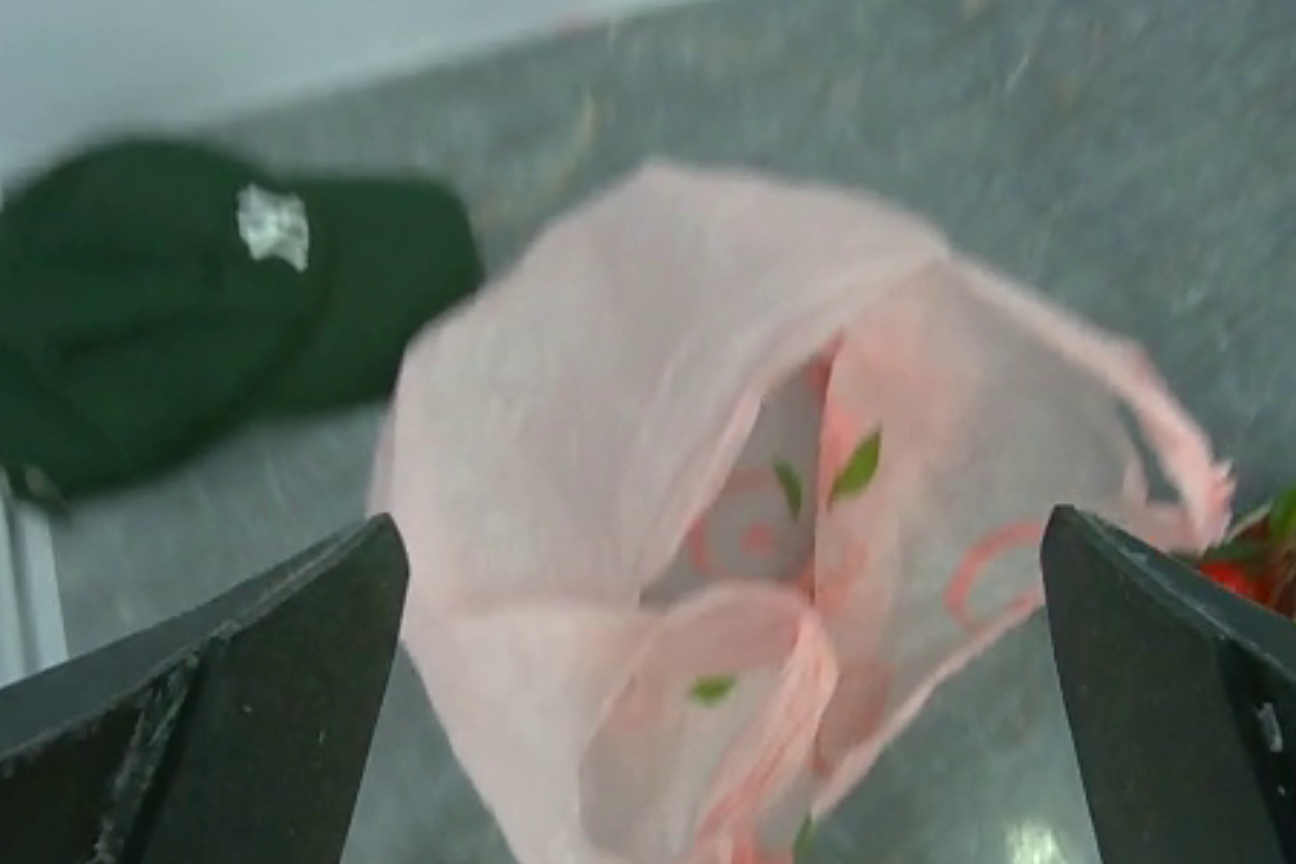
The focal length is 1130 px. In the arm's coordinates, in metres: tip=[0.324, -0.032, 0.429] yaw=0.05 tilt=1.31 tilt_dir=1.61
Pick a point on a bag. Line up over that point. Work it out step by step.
Bag: at (643, 663)
Spot straight below the gripper: (712, 813)
Error right in the picture ≈ -0.024 m
Error up in the picture ≈ 0.037 m
Picture right, in the arm's axes = (cos(yaw), sin(yaw)) = (cos(0.05), sin(0.05)) = (0.999, 0.050)
Picture up, in the arm's axes = (-sin(yaw), cos(yaw)) = (-0.050, 0.999)
Move = error right × picture right + error up × picture up = -0.024 × (0.999, 0.050) + 0.037 × (-0.050, 0.999) = (-0.026, 0.036) m
Target = tip + move = (0.324, -0.032) + (-0.026, 0.036) = (0.298, 0.004) m
Length of the move = √((-0.026)² + 0.036²) = 0.044 m
Lined up to begin with (within 0.02 m)? 0.044 ≥ 0.02, so no
